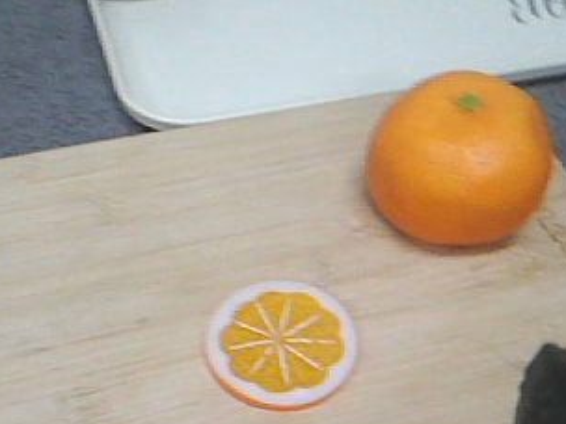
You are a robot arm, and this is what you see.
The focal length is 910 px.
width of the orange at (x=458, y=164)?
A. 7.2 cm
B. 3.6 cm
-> A
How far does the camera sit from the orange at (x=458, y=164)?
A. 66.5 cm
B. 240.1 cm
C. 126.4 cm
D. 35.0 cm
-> D
